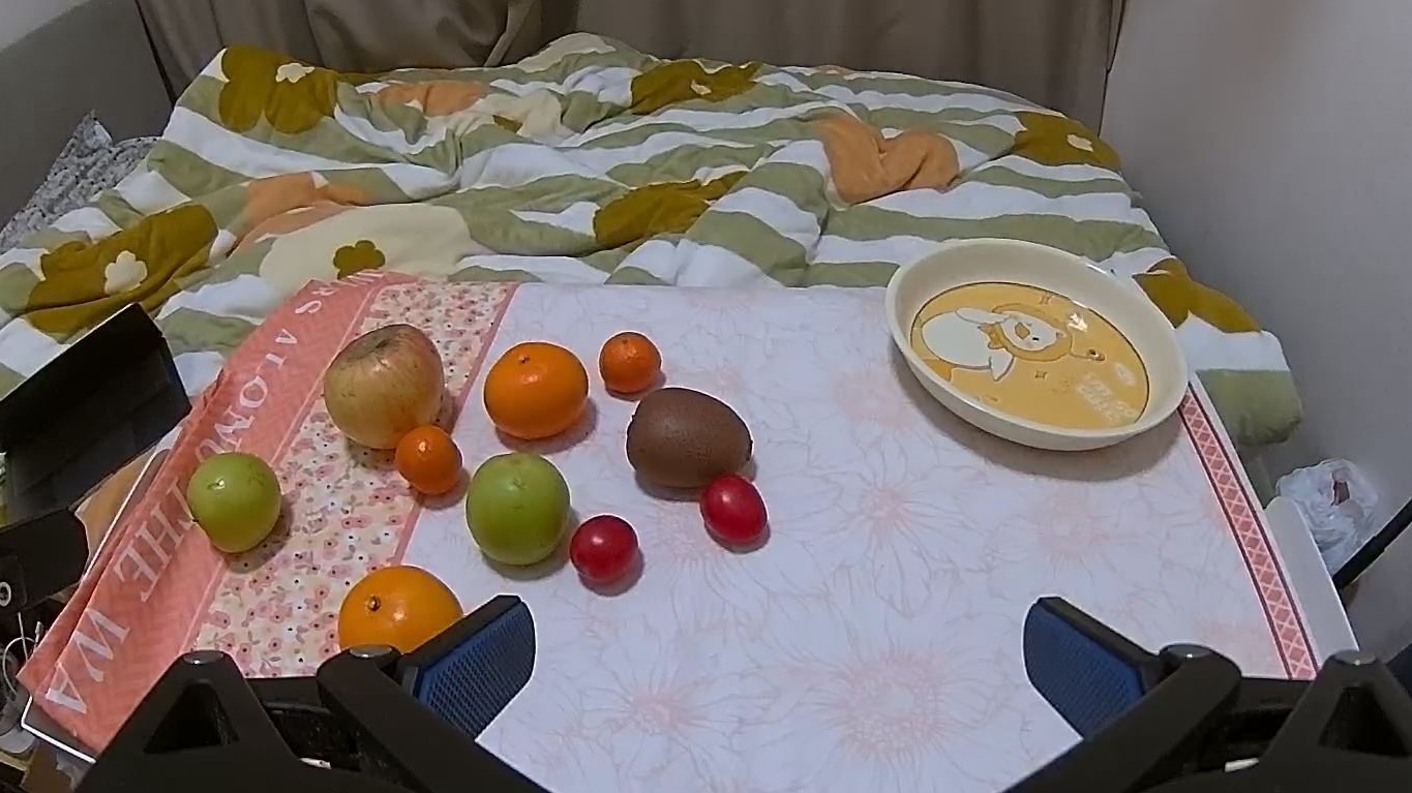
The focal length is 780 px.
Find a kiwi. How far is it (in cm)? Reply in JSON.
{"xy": [685, 440], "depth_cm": 38.1}
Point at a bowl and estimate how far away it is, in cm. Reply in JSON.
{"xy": [1029, 342], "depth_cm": 49.3}
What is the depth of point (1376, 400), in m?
0.714
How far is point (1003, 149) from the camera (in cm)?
111.8
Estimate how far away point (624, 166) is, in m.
1.043
